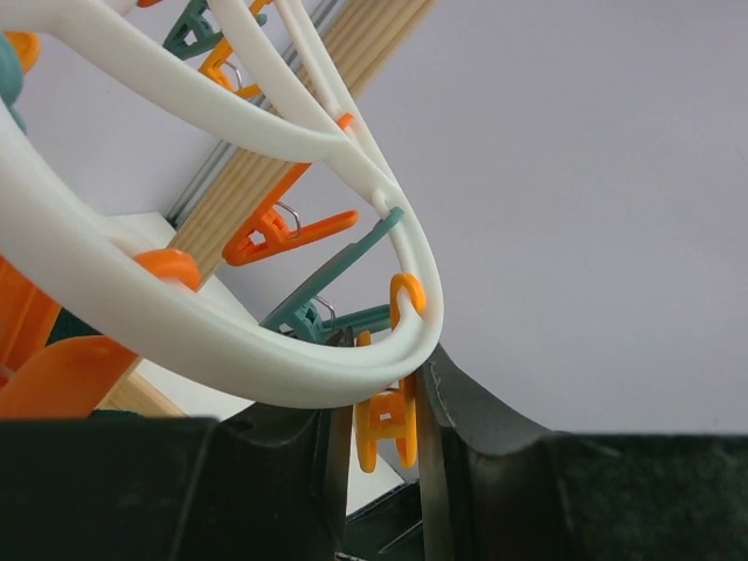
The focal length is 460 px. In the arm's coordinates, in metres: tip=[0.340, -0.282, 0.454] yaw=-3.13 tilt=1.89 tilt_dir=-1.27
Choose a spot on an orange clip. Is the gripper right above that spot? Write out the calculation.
Orange clip: at (387, 427)
Spot straight below the gripper: (382, 340)
Offset right in the image ≈ 0.010 m
Offset up in the image ≈ -0.025 m
Image right, in the arm's axes = (cos(yaw), sin(yaw)) = (cos(-3.13), sin(-3.13)) = (-1.000, -0.012)
Image up, in the arm's axes = (-sin(yaw), cos(yaw)) = (0.012, -1.000)
Move = offset right * image right + offset up * image up = 0.010 * (-1.000, -0.012) + (-0.025) * (0.012, -1.000) = (-0.010, 0.025) m
New position = tip + move = (0.340, -0.282) + (-0.010, 0.025) = (0.330, -0.257) m
Distance to move = sqrt((-0.010)^2 + 0.025^2) = 0.027 m
Lined up (within 0.02 m)? 0.027 >= 0.02, so no
